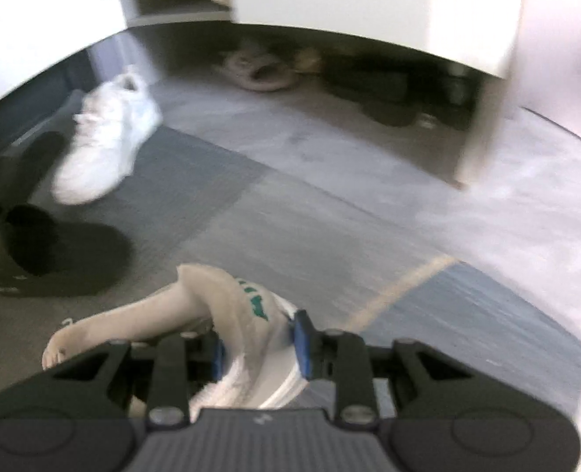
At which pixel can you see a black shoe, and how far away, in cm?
[51, 254], 32.2 cm

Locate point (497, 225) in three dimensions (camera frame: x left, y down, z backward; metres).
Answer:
(-0.267, -0.014, -0.360)

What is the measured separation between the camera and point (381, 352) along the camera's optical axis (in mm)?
97

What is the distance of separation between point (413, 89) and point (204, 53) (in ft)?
1.854

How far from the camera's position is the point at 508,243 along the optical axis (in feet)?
1.119

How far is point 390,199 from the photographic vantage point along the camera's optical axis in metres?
0.392

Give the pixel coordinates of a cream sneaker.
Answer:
(241, 302)

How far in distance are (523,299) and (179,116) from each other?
0.604m

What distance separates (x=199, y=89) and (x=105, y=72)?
24.3cm

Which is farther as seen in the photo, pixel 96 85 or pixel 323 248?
pixel 96 85

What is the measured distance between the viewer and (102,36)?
53.2 cm

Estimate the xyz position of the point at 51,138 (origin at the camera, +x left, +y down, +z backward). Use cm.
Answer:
(48.1, -20.5, -51.5)

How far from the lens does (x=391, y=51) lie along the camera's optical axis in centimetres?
50.1

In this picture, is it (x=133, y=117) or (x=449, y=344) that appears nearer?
(x=449, y=344)

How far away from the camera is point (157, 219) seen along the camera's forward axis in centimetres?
37.9

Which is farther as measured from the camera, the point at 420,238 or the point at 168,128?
the point at 168,128

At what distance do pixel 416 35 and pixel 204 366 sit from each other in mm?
388

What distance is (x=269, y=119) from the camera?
1.713 ft

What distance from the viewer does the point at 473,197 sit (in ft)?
1.288
